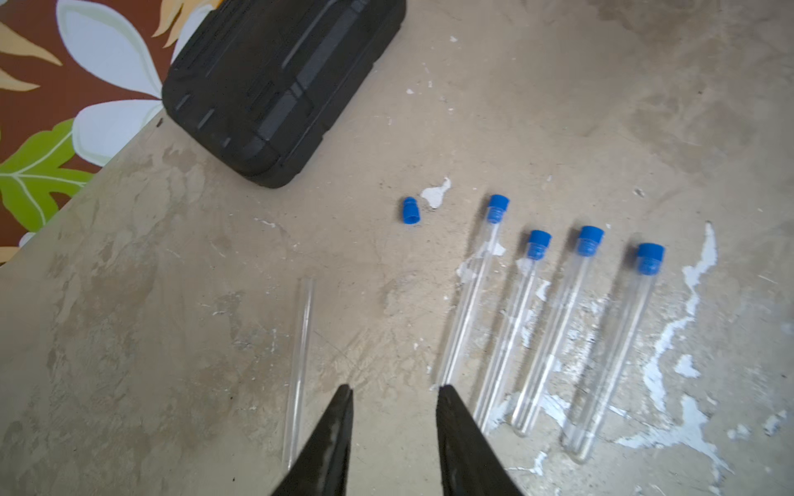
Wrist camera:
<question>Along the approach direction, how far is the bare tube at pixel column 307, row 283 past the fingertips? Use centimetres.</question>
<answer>approx. 16 cm</answer>
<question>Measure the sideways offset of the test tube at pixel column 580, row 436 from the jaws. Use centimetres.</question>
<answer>right by 14 cm</answer>
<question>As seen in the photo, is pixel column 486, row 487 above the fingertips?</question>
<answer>no</answer>
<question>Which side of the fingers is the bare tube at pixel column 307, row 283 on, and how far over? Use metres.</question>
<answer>left by 0.08 m</answer>
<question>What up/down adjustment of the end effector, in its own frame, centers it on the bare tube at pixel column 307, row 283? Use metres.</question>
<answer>down by 0.06 m</answer>
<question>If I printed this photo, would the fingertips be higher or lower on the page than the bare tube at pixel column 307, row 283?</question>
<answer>lower</answer>
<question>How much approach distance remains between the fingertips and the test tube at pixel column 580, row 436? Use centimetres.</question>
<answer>approx. 6 cm</answer>
